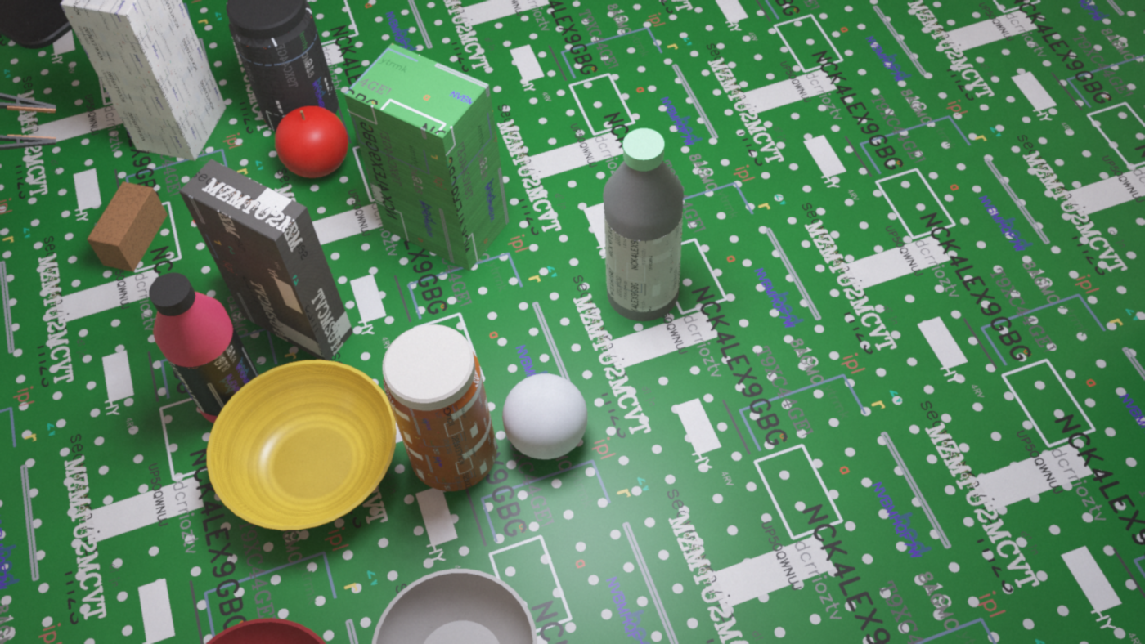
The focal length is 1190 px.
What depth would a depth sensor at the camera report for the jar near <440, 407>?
82.3 cm.
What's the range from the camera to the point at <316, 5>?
124.8 cm.
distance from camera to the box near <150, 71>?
103.7 cm.
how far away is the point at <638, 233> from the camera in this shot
91.0 cm.
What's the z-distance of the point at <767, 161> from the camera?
110.3 cm.
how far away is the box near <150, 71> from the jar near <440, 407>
44.7 cm.
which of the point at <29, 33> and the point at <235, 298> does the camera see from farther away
The point at <29, 33>.
